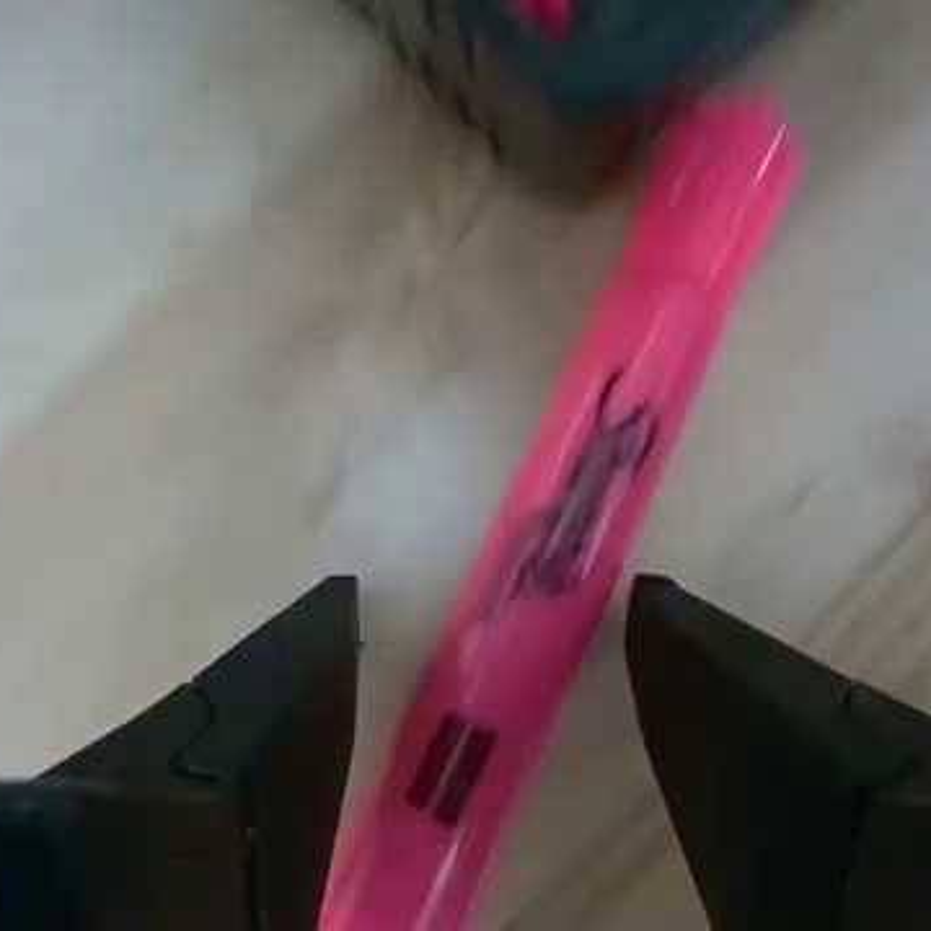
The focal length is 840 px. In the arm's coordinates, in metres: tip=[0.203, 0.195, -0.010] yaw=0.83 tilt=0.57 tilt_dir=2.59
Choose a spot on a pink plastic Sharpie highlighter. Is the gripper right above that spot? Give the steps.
Pink plastic Sharpie highlighter: at (523, 621)
Where the gripper would land: (499, 619)
Gap right in the image ≈ 0.004 m
Gap up in the image ≈ -0.001 m
Image right, in the arm's axes = (cos(yaw), sin(yaw)) = (cos(0.83), sin(0.83)) = (0.675, 0.738)
Image up, in the arm's axes = (-sin(yaw), cos(yaw)) = (-0.738, 0.675)
Move = gap right × image right + gap up × image up = 0.004 × (0.675, 0.738) + (-0.001) × (-0.738, 0.675) = (0.003, 0.002) m
Goal = tip + move = (0.203, 0.195) + (0.003, 0.002) = (0.206, 0.197) m
Length of the move = √(0.003² + 0.002²) = 0.004 m
Lined up (within 0.02 m)? 0.004 < 0.02, so yes
